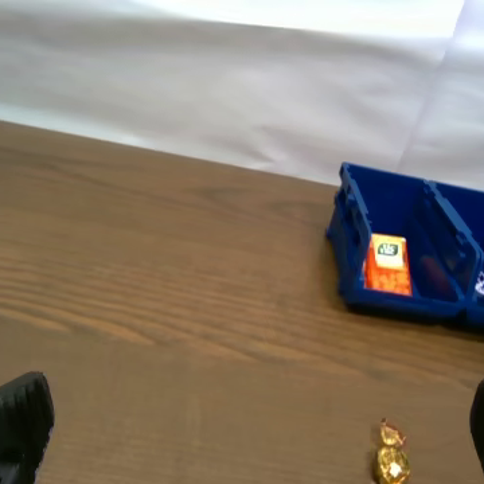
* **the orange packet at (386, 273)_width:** 3.9 cm
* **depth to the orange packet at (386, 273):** 38.5 cm
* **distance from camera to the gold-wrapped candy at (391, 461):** 26.1 cm
